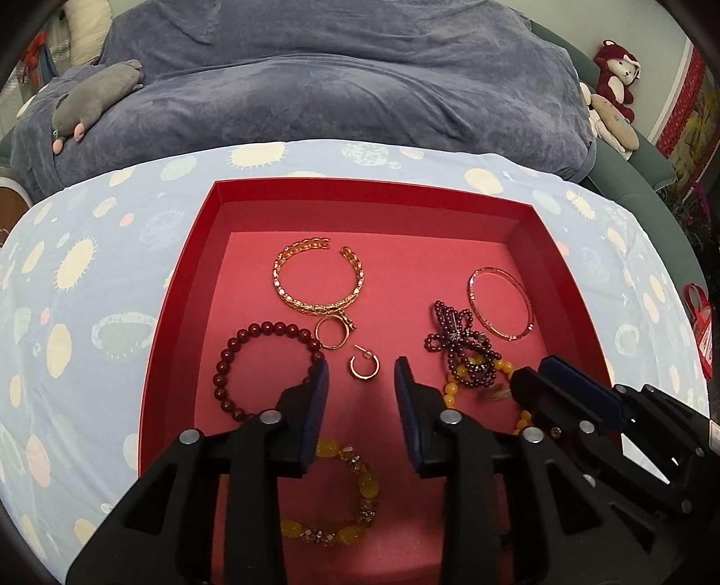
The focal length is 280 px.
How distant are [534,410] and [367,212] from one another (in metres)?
0.160

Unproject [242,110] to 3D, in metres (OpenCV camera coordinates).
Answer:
(-0.288, -0.446, 0.526)

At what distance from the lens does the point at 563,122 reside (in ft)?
2.337

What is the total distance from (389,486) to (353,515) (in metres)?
0.025

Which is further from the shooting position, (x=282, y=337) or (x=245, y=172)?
(x=245, y=172)

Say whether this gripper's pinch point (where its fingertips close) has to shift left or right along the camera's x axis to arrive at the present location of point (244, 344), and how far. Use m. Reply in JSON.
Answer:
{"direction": "left", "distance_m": 0.068}

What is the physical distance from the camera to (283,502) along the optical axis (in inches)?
4.21

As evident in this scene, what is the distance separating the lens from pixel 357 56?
0.717 m

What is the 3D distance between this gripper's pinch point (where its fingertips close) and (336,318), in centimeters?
3.9

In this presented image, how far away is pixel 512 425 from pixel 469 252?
0.135 meters

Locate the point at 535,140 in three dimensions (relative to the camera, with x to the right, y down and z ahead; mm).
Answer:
(574, -500, 674)

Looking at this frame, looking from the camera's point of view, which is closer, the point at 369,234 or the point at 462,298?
the point at 462,298

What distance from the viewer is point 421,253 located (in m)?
0.203

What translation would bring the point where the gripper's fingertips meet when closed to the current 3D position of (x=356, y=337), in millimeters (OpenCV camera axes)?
(-2, -8, 32)

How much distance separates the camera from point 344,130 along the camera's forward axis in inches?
24.18

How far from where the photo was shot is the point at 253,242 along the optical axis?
190 millimetres

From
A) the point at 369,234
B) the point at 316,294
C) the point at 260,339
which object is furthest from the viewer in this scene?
the point at 369,234

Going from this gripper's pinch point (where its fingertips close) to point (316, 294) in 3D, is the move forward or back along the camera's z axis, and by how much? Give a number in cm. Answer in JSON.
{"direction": "forward", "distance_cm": 4.4}

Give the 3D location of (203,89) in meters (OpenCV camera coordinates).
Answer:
(-0.437, -0.565, 0.521)

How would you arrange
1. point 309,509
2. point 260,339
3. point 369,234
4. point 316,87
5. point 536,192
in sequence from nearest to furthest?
point 309,509
point 260,339
point 369,234
point 536,192
point 316,87

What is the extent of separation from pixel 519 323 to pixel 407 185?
0.418 feet

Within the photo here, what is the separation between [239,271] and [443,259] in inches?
5.83

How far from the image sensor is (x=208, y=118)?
51.4 cm

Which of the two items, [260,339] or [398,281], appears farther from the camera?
[398,281]

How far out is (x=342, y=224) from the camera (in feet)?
0.645

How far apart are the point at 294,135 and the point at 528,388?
702 millimetres

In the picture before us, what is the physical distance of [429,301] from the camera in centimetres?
18.2
